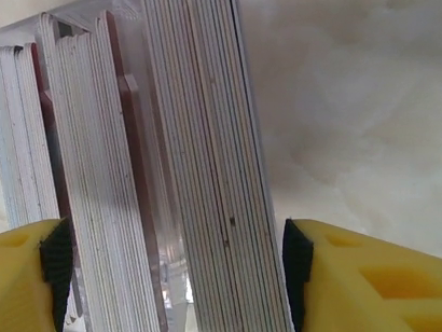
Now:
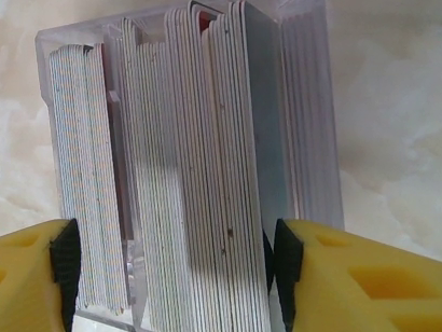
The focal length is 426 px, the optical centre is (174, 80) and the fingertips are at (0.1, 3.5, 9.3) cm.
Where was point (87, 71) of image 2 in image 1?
[19, 72]
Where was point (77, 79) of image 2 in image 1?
[9, 81]
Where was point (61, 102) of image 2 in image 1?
out of view
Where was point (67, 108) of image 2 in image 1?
[2, 111]
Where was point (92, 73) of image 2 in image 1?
[23, 74]
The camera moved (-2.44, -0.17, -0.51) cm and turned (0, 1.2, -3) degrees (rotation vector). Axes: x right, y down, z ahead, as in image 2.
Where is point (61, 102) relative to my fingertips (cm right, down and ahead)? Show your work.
Same point in image 1: out of view, so can't triangulate
Depth by eye ≈ 13.3 cm
Right of the camera = (x − centre x) × depth / focal length = (61 − 174) × 13.3 / 426 = -3.5 cm
Down from the camera = (y − centre y) × depth / focal length = (102 − 80) × 13.3 / 426 = 0.7 cm
Offset = (right, down, depth) − fingertips = (-3.5, 0.7, 13.3) − (0.1, 3.5, 9.3) = (-3.6, -2.8, 4.0) cm
Between the fingers? no
